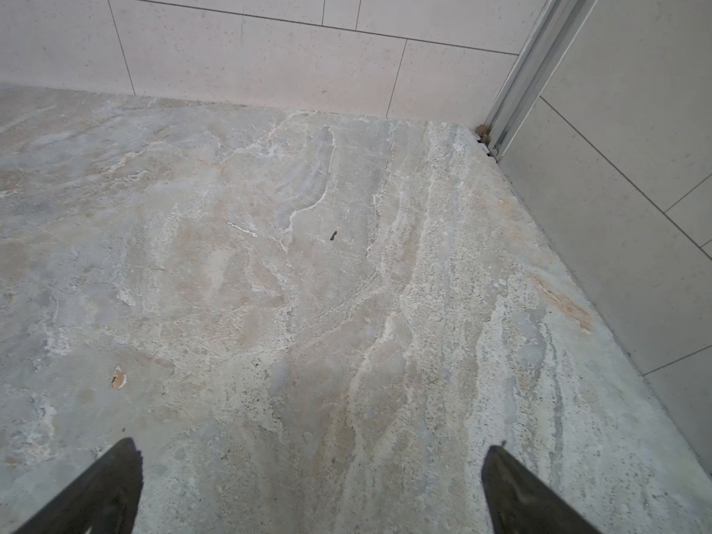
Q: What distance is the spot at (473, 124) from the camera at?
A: Estimated at 0.437 metres.
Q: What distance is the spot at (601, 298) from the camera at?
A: Estimated at 0.326 metres.
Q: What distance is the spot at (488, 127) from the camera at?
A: Estimated at 0.436 metres.
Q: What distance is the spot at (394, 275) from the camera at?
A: Estimated at 0.240 metres.
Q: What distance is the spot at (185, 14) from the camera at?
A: Estimated at 0.302 metres.
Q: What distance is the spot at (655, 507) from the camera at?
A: Estimated at 0.179 metres.
